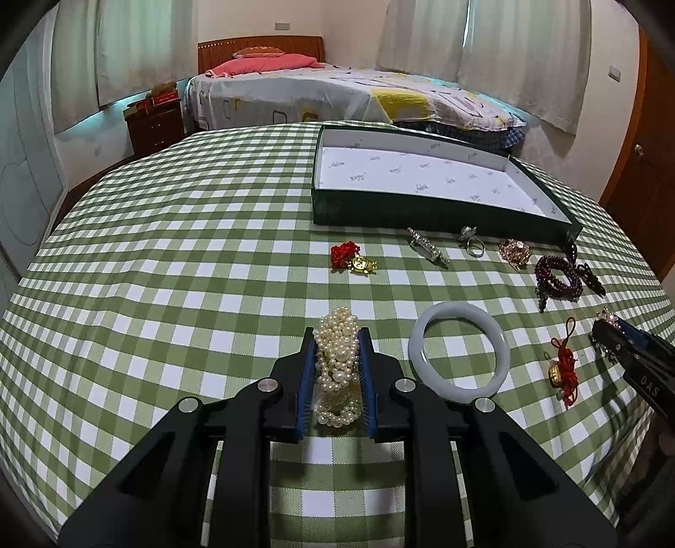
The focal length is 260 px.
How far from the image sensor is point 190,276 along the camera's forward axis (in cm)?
17.5

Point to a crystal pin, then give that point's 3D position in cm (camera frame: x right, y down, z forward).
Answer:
[428,247], at (7.3, -2.0, 20.0)

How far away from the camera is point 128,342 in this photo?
0.130 metres

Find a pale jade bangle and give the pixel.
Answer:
(460, 350)

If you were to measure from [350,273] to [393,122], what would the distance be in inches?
22.28

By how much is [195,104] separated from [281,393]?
7.054 feet

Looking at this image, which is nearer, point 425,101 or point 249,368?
point 249,368

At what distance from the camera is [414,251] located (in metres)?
0.206

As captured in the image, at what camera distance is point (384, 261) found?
0.644 feet

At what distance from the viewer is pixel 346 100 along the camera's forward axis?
1.815ft

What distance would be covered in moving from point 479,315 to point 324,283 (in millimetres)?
109

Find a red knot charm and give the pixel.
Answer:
(563, 367)

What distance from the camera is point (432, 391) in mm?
70

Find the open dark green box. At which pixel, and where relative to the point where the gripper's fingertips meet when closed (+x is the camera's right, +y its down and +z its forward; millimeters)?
[439, 186], offset (126, -141, 163)

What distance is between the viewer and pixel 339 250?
19.0 centimetres

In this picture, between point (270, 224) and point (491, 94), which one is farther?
point (491, 94)

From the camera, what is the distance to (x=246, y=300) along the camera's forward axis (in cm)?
16.4

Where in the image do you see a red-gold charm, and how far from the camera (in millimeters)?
(349, 255), 189 millimeters

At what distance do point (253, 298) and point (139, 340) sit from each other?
0.089 meters

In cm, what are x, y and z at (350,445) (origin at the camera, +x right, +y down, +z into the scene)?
(0.6, 8.5, 10.7)

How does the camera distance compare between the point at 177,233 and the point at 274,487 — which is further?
the point at 177,233

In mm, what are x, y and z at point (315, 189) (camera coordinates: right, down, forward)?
(-17, -64, 195)
